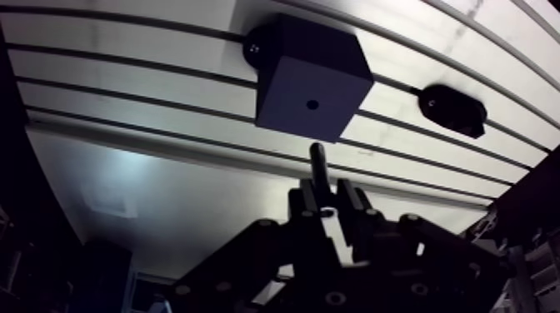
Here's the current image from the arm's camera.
Is the spot at (x=204, y=242) more in the foreground than the spot at (x=451, y=240)?
No
From where the camera stands, is the spot at (x=292, y=77) or the spot at (x=314, y=157) closer?
spot at (x=314, y=157)
Give me the depth of the spot at (x=453, y=153). Measure in centimeters. Number only.
39.7
Which would the camera see as farther away: the spot at (x=62, y=174) or the spot at (x=137, y=70)?
spot at (x=62, y=174)
